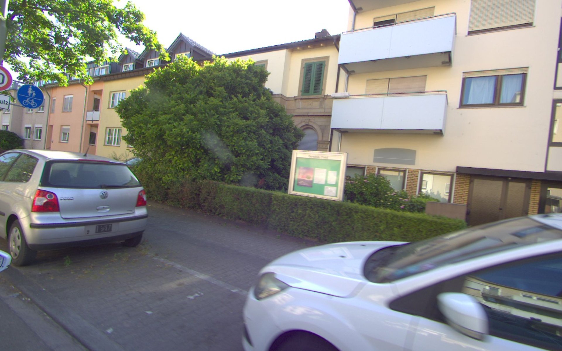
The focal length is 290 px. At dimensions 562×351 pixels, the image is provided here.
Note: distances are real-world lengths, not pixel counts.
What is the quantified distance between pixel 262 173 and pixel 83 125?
25932 mm

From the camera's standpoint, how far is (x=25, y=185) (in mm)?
3608

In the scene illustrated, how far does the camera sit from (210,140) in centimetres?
794

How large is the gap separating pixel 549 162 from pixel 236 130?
10.6 m

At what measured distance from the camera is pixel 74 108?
28.2 meters

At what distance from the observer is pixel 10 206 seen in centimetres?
369

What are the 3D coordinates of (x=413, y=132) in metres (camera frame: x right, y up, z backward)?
(5.32, 1.98, -11.69)

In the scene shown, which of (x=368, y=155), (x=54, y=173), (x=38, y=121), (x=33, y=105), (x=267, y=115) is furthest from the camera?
(x=38, y=121)

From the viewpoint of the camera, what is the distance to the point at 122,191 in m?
4.28

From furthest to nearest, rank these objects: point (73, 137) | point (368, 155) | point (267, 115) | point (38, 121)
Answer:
point (38, 121), point (73, 137), point (368, 155), point (267, 115)

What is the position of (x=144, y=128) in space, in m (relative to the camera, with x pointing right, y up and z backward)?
(-3.77, 1.44, -7.90)

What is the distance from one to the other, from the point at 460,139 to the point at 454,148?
1.15 ft

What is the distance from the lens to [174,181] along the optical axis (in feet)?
27.6

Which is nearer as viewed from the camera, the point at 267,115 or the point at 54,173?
the point at 54,173

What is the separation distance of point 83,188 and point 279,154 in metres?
6.18

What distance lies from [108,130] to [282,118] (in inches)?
862

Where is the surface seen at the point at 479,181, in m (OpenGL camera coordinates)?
(7.38, 0.06, -10.78)

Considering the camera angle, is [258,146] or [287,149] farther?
[287,149]

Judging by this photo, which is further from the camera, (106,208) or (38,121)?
(38,121)

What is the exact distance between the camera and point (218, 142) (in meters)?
8.27

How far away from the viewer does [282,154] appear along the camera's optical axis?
9.63 metres

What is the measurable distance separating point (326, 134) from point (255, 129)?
20.9ft

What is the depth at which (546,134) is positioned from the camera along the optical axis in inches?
386
